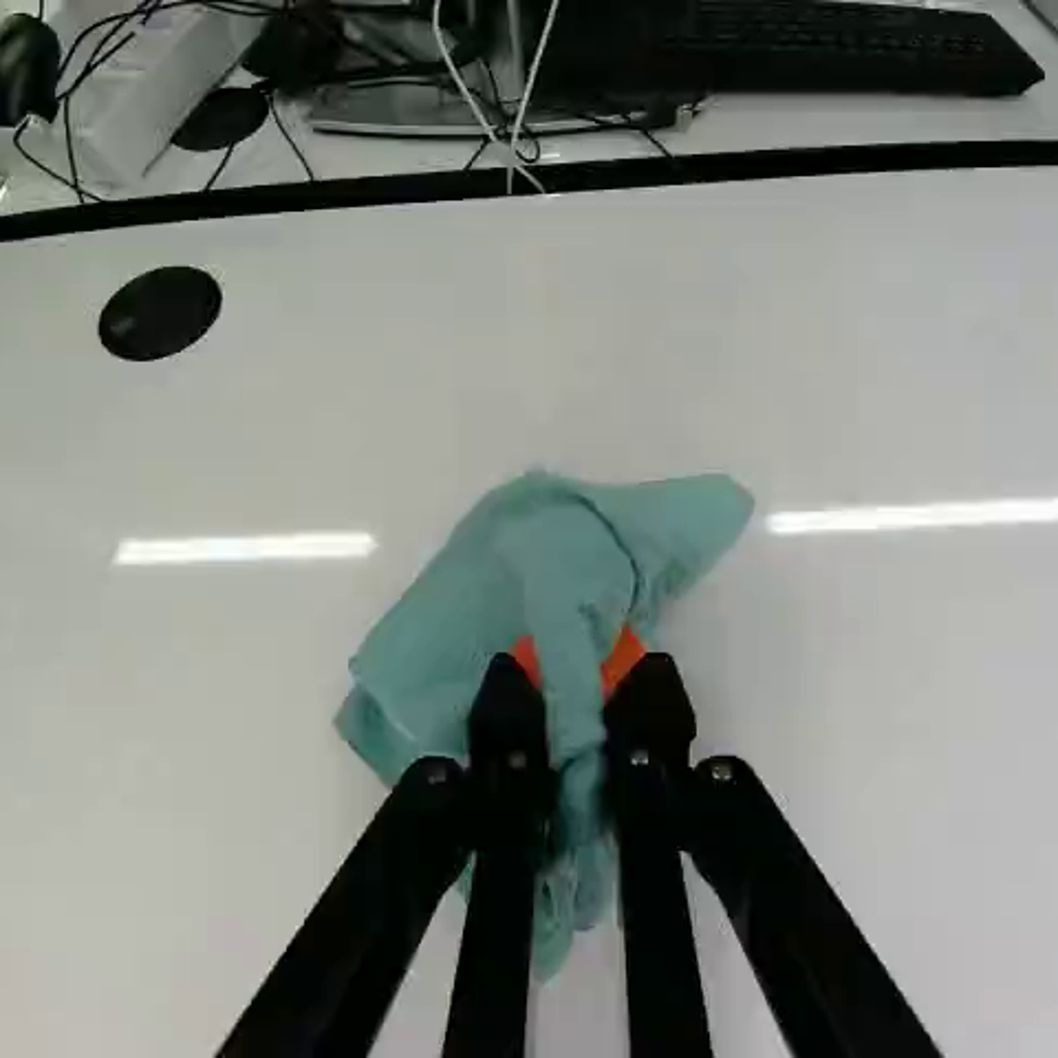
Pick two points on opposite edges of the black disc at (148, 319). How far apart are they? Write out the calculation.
Physical size ≈ 9.1 cm
Endpoints: (101, 343), (217, 285)
Size in the image = √((217 − 101)² + (343 − 285)²) = 130 px
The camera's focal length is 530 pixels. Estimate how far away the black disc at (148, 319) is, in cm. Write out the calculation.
Depth = focal length × physical size / size in the image = 530 × 9.1 / 130 = 37.1 cm
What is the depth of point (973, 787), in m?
0.26
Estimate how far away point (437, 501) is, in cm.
32.6
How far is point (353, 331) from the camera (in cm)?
37.6
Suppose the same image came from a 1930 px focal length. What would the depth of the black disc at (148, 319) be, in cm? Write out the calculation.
Depth = focal length × physical size / size in the image = 1930 × 9.1 / 130 = 135.1 cm
